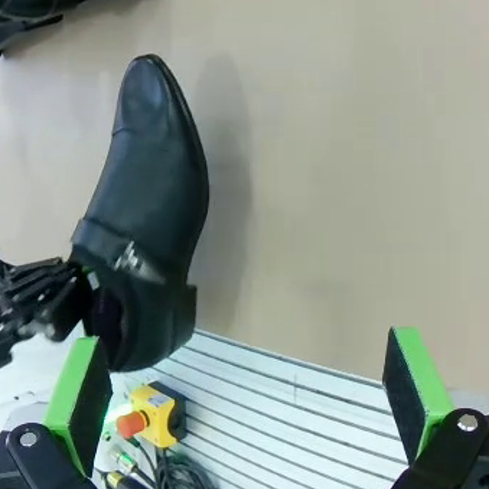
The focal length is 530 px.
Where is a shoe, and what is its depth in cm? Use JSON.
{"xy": [137, 235], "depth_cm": 41.6}
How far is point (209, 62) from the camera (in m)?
0.483
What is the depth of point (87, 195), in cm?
65.2
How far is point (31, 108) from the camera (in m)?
0.752
